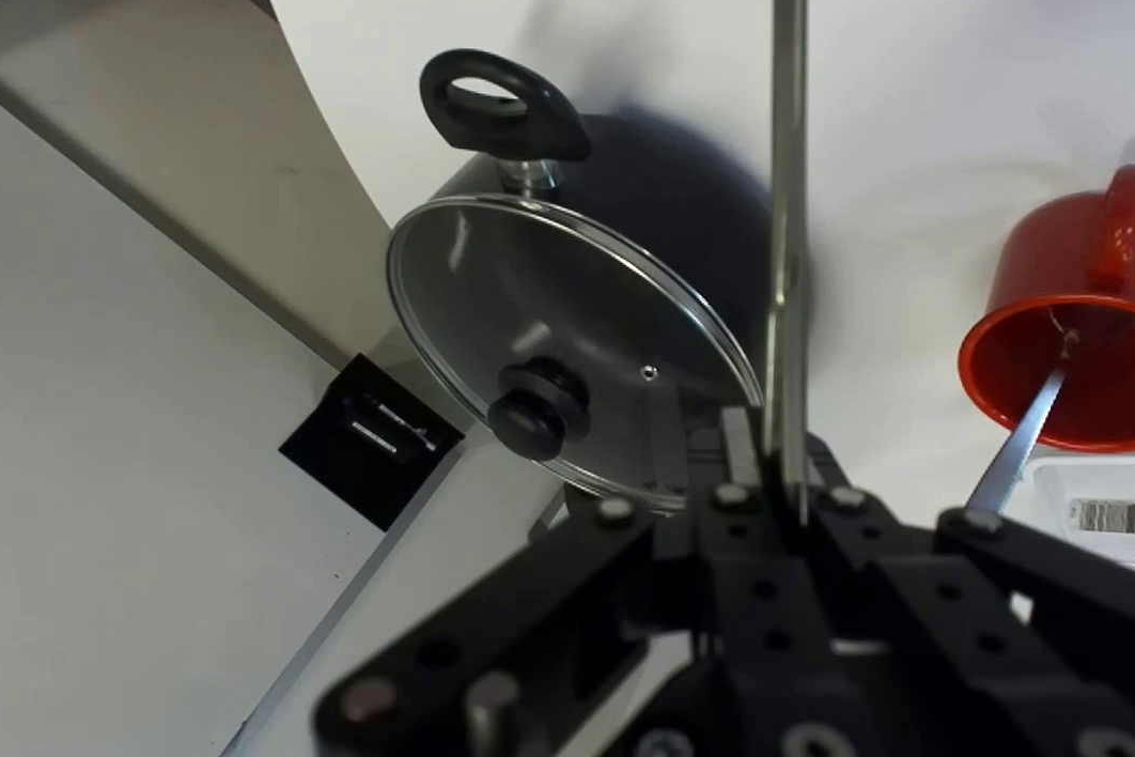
Operator: Guess how far the handle at (528, 127) is from the lens. Measure in mm. Answer in JSON.
Robot: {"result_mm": 330}
Operator: longest dimension the handle at (528, 127)
Measure in mm. Answer in JSON.
Robot: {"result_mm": 76}
